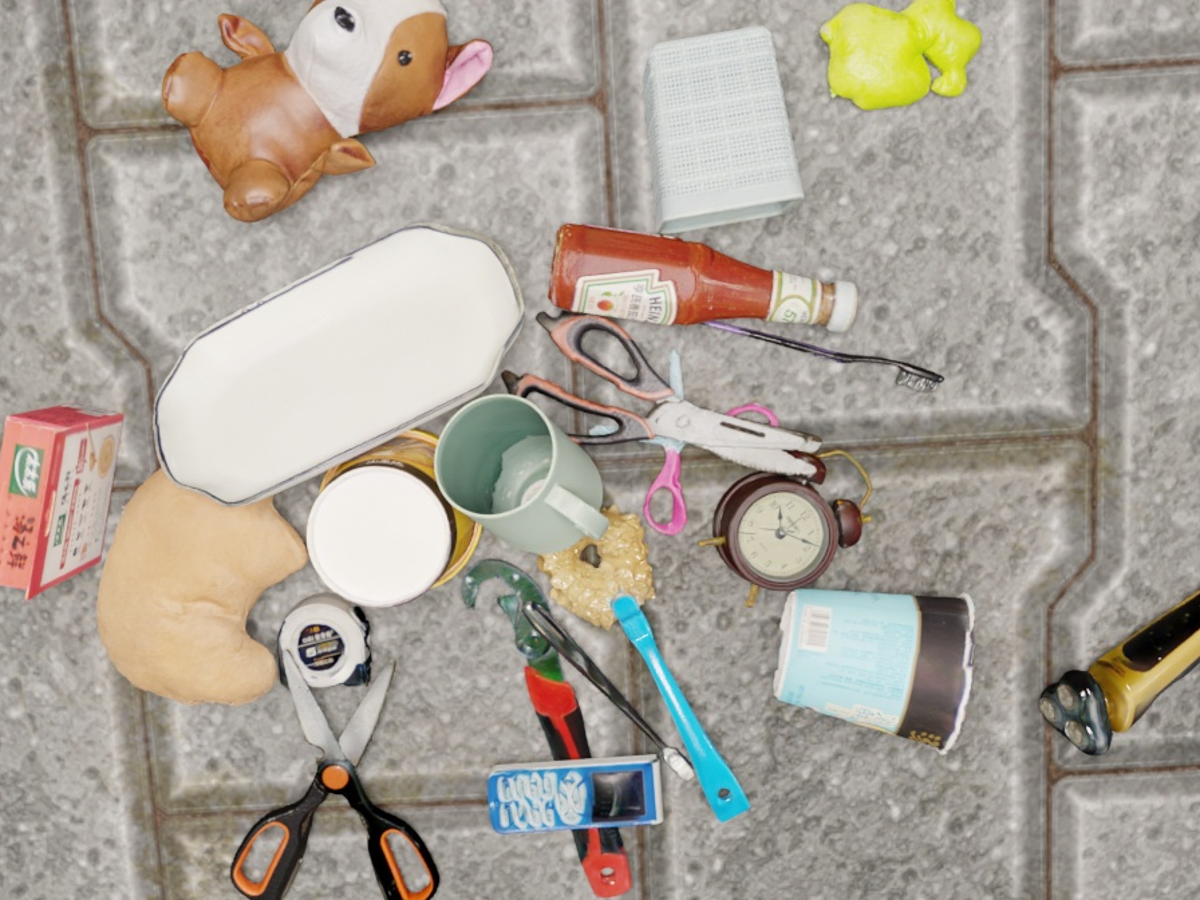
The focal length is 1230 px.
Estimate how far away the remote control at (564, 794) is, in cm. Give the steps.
Edge pixels: (487, 800), (661, 789)
True span across the line of sight ≈ 12.6 cm
Span in the image = √((661 - 487)² + (800 - 789)²) = 174 px
Distance = focal length · true span / span in the image = 1230 · 12.6 / 174 = 89.1 cm
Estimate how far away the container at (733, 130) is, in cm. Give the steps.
Edge pixels: (696, 36), (732, 223)
True span across the line of sight ≈ 12.4 cm
Span in the image = √((732 - 696)² + (223 - 36)²) = 190 px
Distance = focal length · true span / span in the image = 1230 · 12.4 / 190 = 80.3 cm
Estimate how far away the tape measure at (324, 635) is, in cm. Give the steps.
Edge pixels: (323, 593), (323, 688)
True span across the line of sight ≈ 6.9 cm
Span in the image = 688 - 593 = 95 px
Distance = focal length · true span / span in the image = 1230 · 6.9 / 95 = 89.3 cm
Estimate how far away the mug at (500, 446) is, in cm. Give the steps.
Edge pixels: (456, 411), (596, 539)
True span across the line of sight ≈ 12.4 cm
Span in the image = √((596 - 456)² + (539 - 411)²) = 190 px
Distance = focal length · true span / span in the image = 1230 · 12.4 / 190 = 80.3 cm
